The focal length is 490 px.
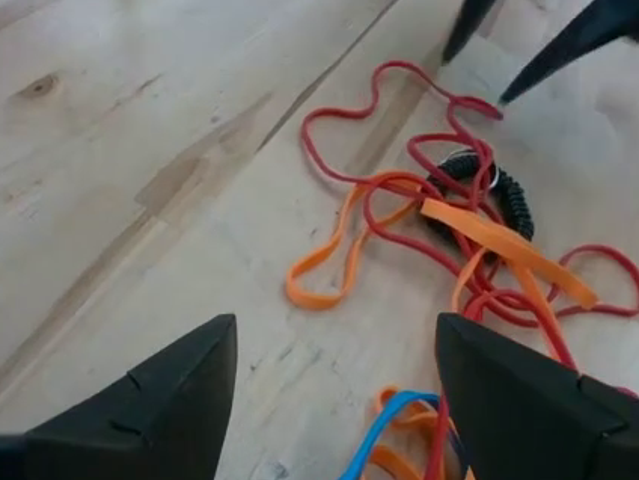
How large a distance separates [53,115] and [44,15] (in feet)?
0.20

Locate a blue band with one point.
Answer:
(371, 438)

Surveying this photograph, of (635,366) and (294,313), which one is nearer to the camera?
(294,313)

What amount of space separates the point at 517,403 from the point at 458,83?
222 millimetres

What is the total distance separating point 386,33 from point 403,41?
0.01 metres

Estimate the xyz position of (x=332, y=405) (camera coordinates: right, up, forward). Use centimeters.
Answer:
(0.4, -5.2, 15.2)

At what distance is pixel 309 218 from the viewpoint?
190mm

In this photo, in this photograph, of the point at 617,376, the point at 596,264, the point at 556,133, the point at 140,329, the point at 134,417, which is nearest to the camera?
the point at 134,417

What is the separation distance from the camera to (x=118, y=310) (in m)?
0.15

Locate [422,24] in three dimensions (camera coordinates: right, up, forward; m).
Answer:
(0.060, 0.125, 0.288)

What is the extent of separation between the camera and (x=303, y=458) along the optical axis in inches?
5.57

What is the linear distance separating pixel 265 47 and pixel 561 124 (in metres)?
0.16

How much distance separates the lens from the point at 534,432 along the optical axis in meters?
0.07

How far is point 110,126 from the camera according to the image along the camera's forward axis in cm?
18.7

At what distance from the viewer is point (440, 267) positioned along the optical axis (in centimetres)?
19.4

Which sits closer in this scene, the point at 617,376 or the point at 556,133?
the point at 617,376

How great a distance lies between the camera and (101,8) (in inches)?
8.76

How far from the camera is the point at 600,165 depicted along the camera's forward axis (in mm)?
259
